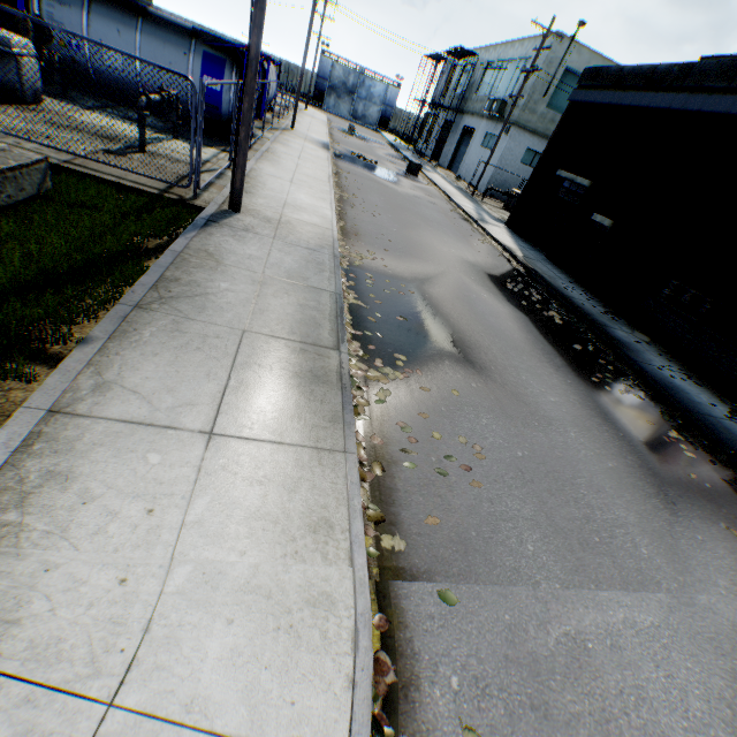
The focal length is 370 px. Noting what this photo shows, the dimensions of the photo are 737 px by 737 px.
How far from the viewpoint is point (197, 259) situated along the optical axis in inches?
241

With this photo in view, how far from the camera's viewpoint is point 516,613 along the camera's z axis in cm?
334

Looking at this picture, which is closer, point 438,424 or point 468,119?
point 438,424

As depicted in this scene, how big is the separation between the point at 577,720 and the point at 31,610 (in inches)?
152

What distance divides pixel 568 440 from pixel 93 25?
1816 cm

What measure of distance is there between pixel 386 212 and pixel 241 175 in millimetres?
7480

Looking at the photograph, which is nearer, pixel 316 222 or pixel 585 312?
pixel 316 222

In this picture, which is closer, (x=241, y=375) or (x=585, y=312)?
(x=241, y=375)

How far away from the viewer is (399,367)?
5906mm

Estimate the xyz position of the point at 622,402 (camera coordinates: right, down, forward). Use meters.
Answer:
(5.28, 0.71, 7.66)

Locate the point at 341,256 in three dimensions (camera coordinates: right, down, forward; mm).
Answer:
(-653, -2709, 8891)

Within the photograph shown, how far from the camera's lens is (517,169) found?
92.0ft

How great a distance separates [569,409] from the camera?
6676 millimetres

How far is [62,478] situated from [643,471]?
7.40m

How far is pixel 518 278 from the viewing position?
42.7 ft

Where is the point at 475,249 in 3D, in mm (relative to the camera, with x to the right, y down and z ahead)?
(4144, -4637, 14336)

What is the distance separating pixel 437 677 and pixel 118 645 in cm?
218

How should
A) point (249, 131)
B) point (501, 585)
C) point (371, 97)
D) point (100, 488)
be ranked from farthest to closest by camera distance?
point (371, 97), point (249, 131), point (501, 585), point (100, 488)

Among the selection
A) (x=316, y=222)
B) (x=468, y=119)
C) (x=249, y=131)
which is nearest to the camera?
(x=249, y=131)

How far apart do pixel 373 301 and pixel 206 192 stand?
16.4 feet

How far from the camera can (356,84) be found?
169 feet

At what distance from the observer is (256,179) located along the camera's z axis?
11.2m

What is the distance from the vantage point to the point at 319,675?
2371 mm
